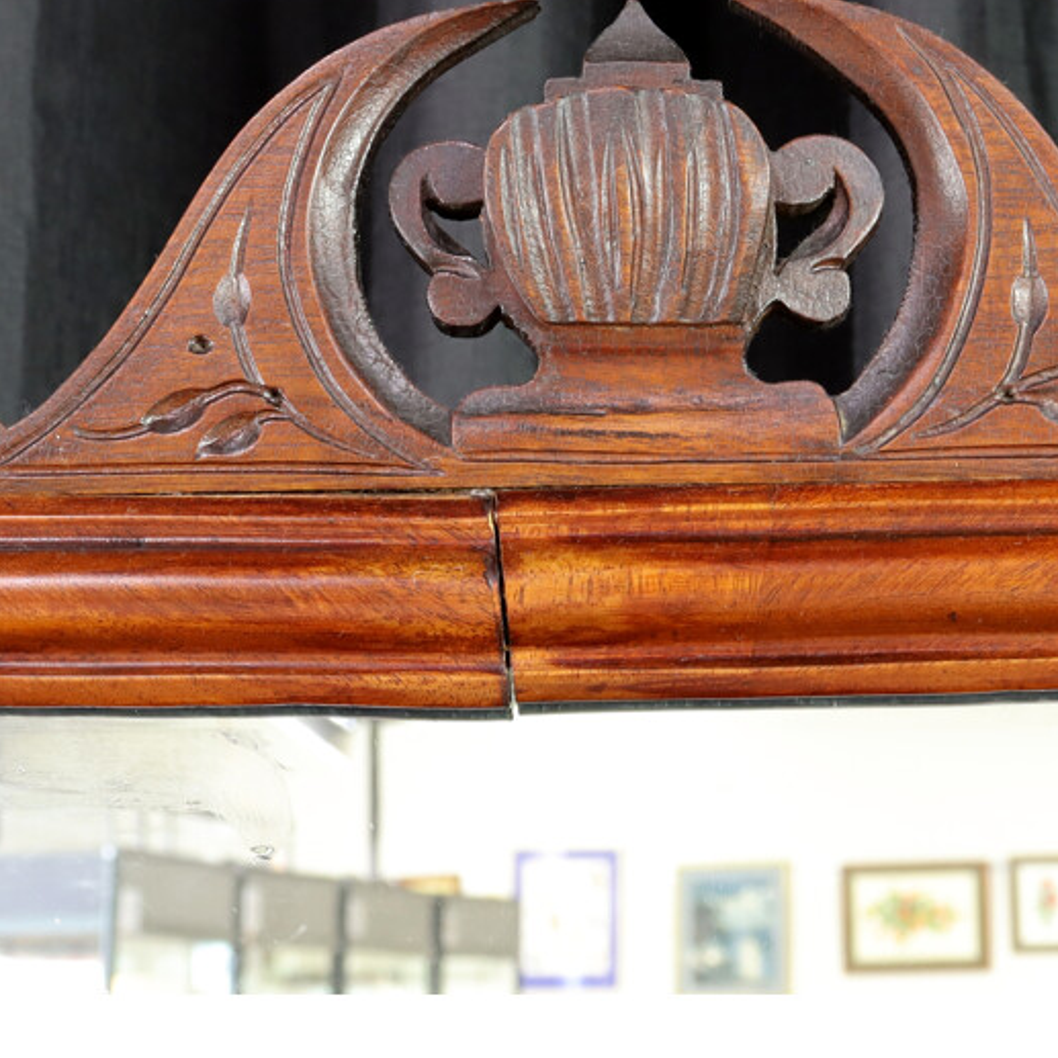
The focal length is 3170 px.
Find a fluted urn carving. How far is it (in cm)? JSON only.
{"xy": [639, 254], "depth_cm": 118.8}
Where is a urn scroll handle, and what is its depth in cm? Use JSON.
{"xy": [432, 242], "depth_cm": 121.6}
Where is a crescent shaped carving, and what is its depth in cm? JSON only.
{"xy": [246, 314], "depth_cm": 121.6}
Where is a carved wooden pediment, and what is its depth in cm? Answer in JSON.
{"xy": [643, 299], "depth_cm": 118.9}
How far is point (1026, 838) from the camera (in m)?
1.17
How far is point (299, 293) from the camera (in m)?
1.22
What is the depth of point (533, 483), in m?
1.17
